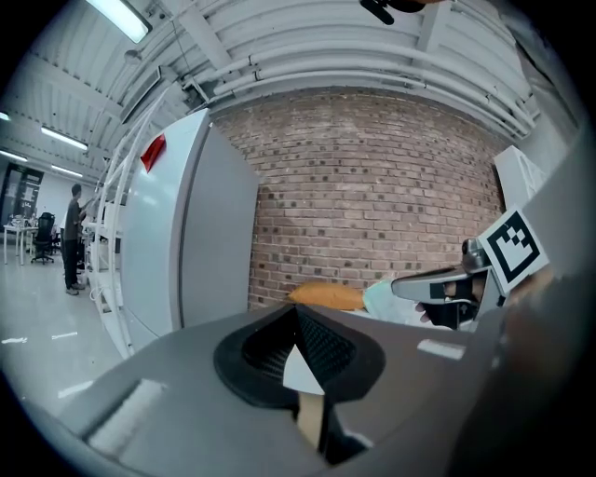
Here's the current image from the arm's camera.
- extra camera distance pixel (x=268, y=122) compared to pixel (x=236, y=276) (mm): 298
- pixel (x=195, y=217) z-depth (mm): 424
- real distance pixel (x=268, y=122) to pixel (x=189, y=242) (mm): 1190
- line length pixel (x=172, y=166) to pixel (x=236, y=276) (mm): 581
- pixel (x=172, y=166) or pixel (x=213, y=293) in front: pixel (x=172, y=166)
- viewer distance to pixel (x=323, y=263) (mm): 830
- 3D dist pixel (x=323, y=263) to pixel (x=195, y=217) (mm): 694
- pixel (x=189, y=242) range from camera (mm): 408
